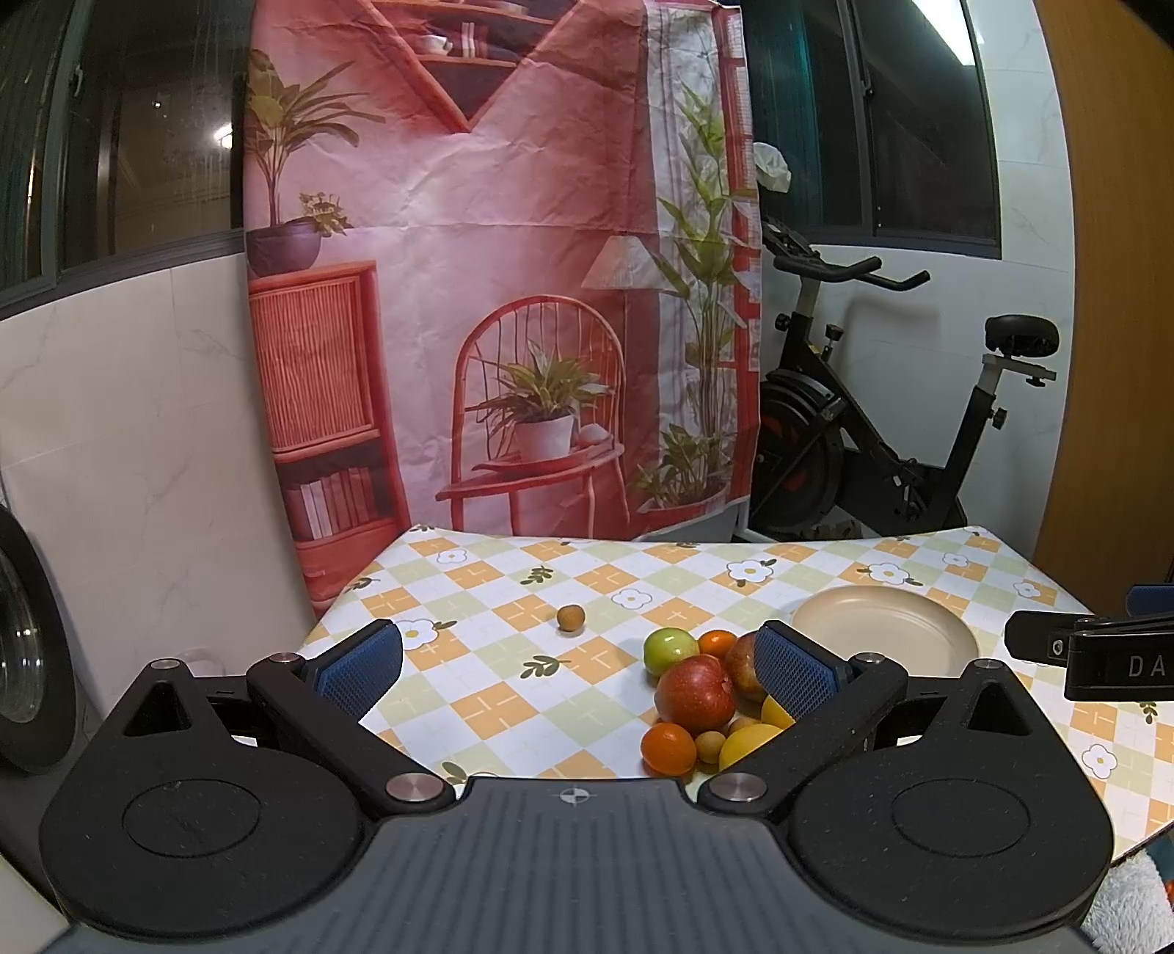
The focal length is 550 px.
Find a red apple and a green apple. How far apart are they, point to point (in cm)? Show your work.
Red apple: pixel (695, 693), depth ~ 37.4 cm
Green apple: pixel (670, 643), depth ~ 44.8 cm
Gap across the image ~ 2.0 cm
Depth gap = 44.8 - 37.4 = 7.4 cm
Total distance = sqrt(gap across the image**2 + depth gap**2) = sqrt(2.0**2 + 7.4**2) = 7.7 cm
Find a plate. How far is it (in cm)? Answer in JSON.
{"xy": [850, 621], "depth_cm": 50.5}
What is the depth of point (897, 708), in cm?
8.1
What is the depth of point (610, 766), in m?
0.371
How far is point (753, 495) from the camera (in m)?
1.679
